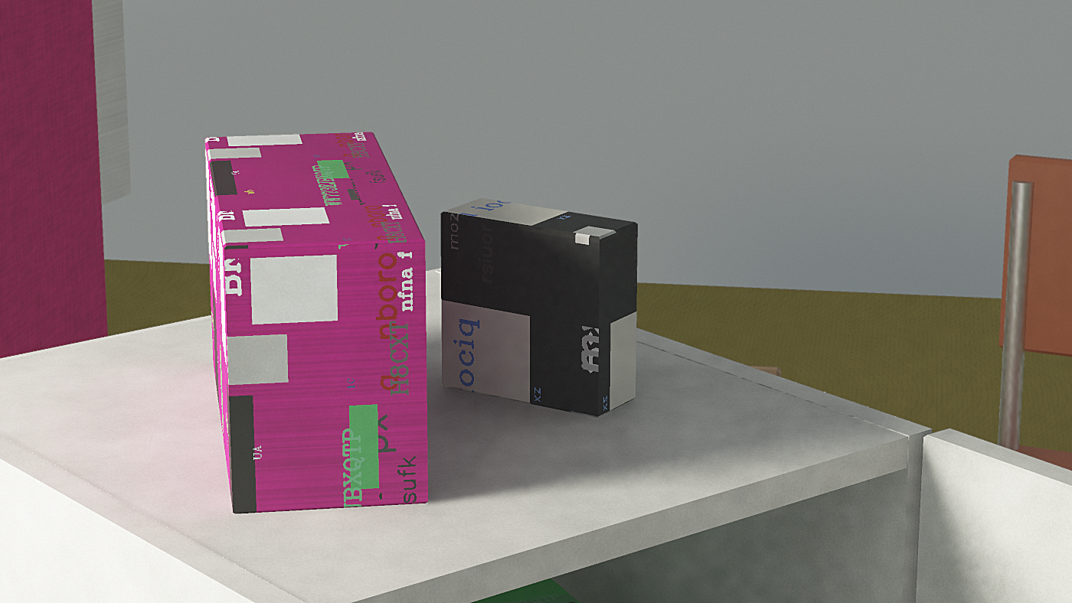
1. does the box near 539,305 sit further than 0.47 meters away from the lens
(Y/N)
Y
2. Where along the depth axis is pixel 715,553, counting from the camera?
1.025 meters
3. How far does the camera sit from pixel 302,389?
0.839 meters
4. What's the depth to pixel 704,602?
1.036 meters
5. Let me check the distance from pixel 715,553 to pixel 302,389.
0.252 meters
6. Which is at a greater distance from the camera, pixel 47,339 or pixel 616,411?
Pixel 47,339
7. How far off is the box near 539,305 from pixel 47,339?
1.680 meters
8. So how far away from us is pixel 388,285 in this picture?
0.834 meters
